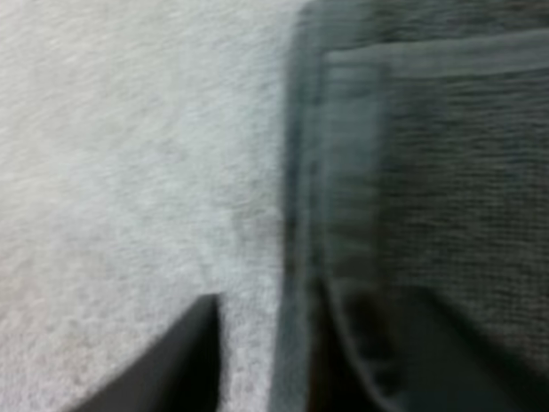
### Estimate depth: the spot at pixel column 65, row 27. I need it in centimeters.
around 19.2 centimeters

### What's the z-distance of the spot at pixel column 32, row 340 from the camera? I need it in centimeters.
around 21.8 centimeters

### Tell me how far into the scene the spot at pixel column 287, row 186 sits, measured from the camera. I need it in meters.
around 0.154 meters

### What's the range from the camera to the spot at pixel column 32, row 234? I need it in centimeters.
around 21.1 centimeters

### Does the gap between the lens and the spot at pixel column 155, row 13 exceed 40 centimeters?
no

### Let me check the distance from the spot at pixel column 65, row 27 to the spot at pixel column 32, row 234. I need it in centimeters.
around 7.8 centimeters

